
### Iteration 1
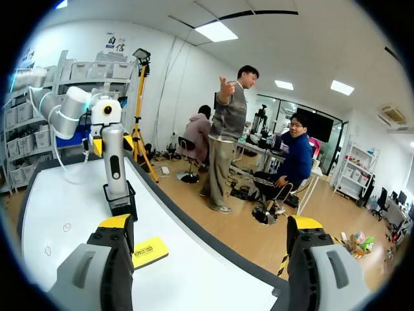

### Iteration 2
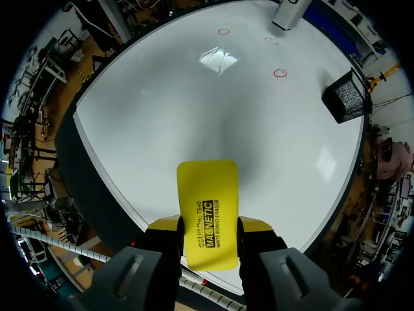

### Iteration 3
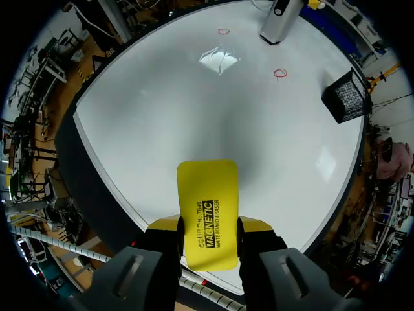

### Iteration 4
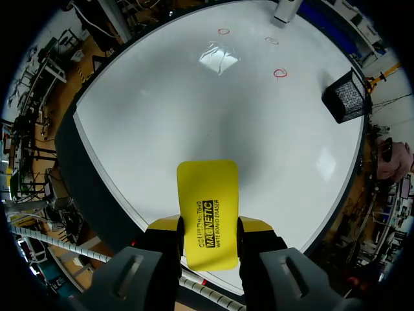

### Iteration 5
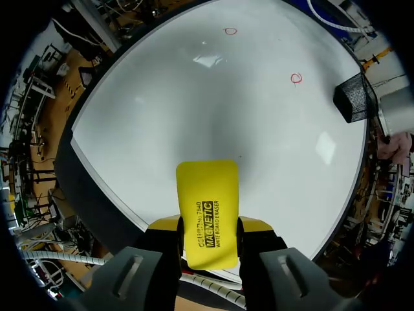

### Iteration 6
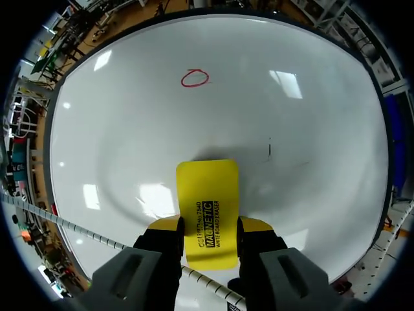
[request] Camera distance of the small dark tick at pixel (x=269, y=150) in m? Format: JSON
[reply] {"estimate_m": 0.13}
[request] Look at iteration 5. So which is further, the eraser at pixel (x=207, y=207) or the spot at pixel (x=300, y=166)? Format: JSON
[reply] {"estimate": "spot at pixel (x=300, y=166)"}
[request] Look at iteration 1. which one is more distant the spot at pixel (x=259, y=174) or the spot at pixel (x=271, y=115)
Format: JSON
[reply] {"estimate": "spot at pixel (x=271, y=115)"}
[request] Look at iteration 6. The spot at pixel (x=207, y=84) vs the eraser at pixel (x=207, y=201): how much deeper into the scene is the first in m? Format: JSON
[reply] {"estimate_m": 0.04}
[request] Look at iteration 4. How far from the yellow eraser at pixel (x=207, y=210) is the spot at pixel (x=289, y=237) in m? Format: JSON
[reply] {"estimate_m": 0.19}
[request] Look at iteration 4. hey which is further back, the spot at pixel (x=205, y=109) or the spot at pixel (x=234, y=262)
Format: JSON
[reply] {"estimate": "spot at pixel (x=205, y=109)"}
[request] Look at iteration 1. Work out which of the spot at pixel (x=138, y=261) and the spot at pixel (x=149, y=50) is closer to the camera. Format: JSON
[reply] {"estimate": "spot at pixel (x=138, y=261)"}
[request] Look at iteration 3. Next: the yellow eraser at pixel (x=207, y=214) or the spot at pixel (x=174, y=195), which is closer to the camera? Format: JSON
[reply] {"estimate": "yellow eraser at pixel (x=207, y=214)"}
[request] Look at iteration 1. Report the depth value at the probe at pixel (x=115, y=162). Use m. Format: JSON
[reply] {"estimate_m": 0.24}
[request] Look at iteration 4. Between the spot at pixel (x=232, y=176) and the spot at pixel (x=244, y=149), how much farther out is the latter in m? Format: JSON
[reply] {"estimate_m": 0.09}
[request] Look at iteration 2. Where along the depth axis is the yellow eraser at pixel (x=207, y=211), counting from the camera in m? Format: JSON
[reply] {"estimate_m": 0.10}
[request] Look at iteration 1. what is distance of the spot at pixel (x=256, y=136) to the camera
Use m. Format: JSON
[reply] {"estimate_m": 1.85}
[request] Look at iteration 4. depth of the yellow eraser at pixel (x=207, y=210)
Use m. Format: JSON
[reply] {"estimate_m": 0.09}
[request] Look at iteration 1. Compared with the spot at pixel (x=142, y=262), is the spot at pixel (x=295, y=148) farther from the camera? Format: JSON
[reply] {"estimate": true}
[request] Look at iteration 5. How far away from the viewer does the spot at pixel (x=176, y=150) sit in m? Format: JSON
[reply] {"estimate_m": 0.18}
